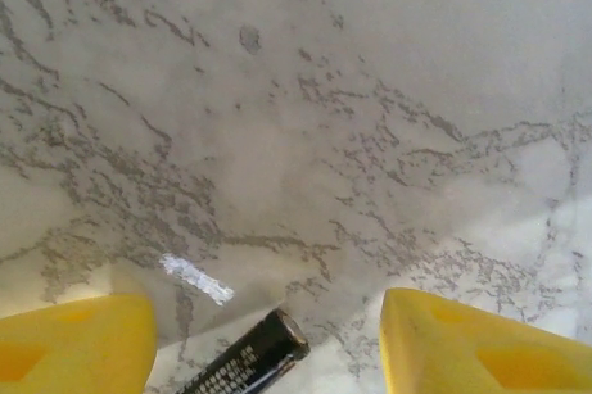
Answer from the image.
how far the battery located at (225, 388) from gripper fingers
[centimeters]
Around 1.5 cm.

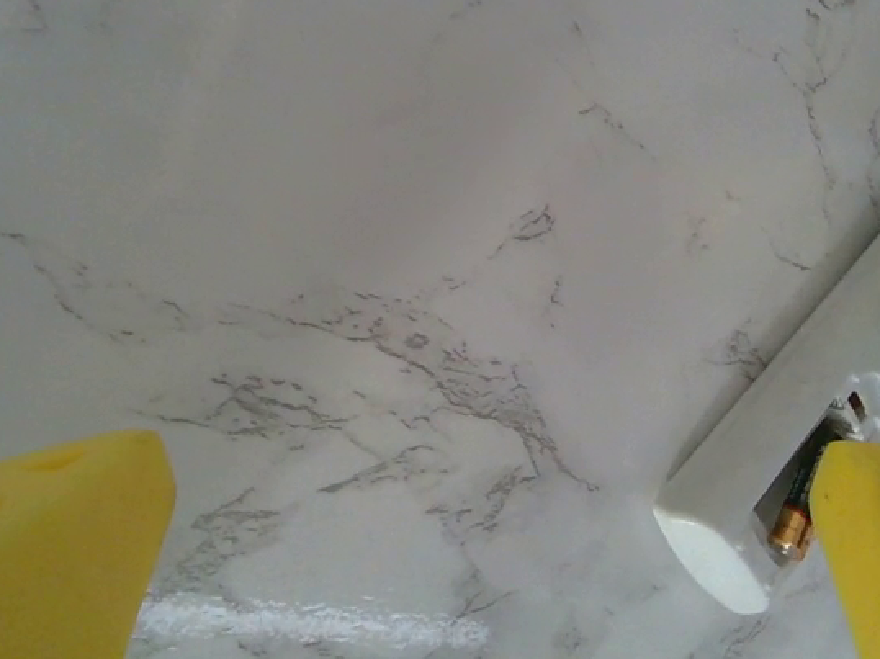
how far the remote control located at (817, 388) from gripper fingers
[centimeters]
Around 15.0 cm.

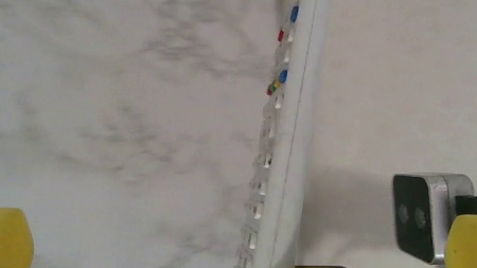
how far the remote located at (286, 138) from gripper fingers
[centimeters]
Around 9.2 cm.

